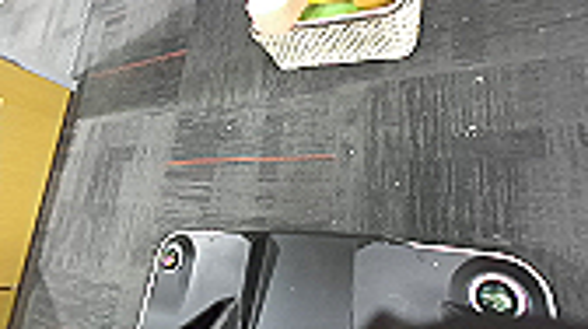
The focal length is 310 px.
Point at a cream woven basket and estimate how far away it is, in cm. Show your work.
Location: (372, 36)
Opposite edges: (261, 43), (418, 28)
Apparent span = sqrt((418 - 261)^2 + (43 - 28)^2) = 158 px
True span: about 39.5 cm
Distance = focal length * true span / apparent span = 310 * 39.5 / 158 = 77.5 cm
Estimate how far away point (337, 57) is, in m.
0.827
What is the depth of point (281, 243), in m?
0.553
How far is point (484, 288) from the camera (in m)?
0.367
